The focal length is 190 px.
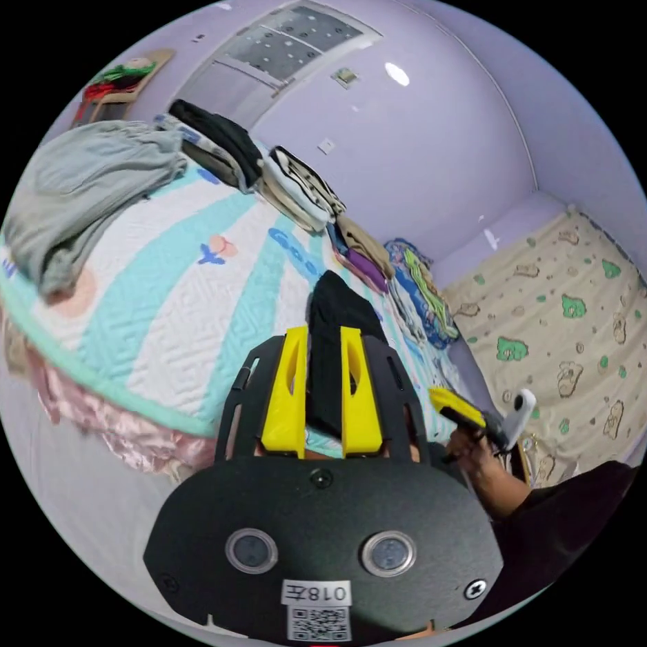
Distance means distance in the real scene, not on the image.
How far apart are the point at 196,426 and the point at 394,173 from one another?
2.100 m

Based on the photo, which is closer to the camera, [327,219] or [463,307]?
[327,219]

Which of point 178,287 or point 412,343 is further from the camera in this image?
point 412,343

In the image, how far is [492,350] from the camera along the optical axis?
46.55 inches

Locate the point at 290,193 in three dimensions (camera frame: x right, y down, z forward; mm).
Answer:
(-119, -469, 607)

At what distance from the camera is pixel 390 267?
96.3 centimetres

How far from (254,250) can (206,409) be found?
32.5 cm

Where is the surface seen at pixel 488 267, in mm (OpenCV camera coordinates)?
(1625, -562, 1463)

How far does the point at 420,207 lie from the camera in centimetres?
163.0

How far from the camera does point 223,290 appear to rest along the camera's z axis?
10.38 inches

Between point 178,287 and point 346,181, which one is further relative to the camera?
point 346,181

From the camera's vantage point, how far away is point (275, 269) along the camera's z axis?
41.0 centimetres

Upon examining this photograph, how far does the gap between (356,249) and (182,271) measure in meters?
0.726

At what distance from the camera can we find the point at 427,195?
60.18 inches

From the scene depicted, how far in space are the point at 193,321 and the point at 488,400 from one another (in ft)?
5.889

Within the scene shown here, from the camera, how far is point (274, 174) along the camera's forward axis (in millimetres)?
543

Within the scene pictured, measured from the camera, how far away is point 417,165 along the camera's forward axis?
132.6cm

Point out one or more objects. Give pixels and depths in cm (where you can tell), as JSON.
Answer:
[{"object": "black shorts", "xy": [333, 350]}, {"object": "striped bed", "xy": [166, 316], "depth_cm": 18.1}]
